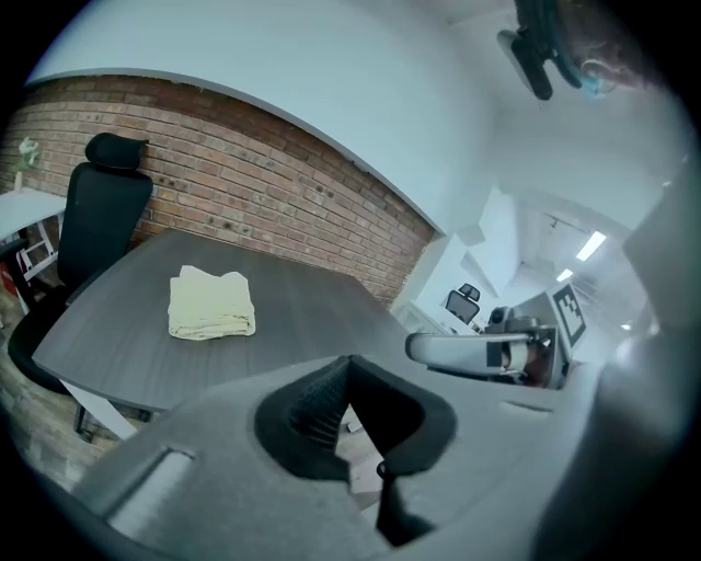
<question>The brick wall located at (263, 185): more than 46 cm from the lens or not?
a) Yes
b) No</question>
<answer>a</answer>
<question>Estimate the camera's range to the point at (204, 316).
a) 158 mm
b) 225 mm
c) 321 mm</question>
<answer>c</answer>
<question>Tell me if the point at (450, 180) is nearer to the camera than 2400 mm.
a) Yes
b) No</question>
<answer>a</answer>
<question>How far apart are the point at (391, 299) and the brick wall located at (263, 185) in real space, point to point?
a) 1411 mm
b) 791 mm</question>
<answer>a</answer>
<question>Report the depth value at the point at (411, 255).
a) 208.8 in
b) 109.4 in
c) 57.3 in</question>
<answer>c</answer>
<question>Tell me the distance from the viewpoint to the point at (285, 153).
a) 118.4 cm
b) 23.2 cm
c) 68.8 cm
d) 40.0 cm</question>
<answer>c</answer>
